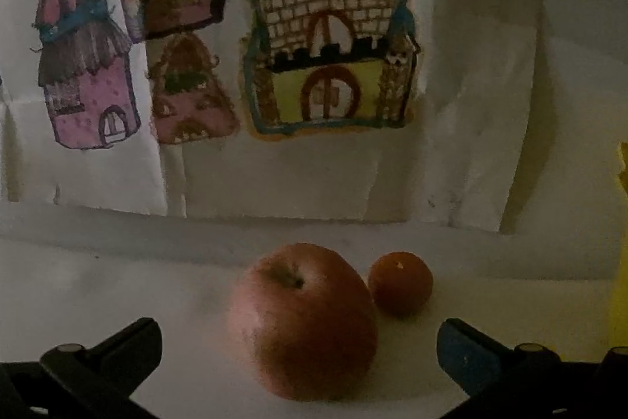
Prompt: Reading the objects left to right like words in a sentence, does the red apple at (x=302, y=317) come before or after the small orange at (x=400, y=280)? Format: JSON
Response: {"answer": "before"}

Prompt: Pushing the red apple in a straight line until it touches the small orange at (x=400, y=280): which way does the red apple travel in the camera's view, left or right? Format: JSON
Response: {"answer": "right"}

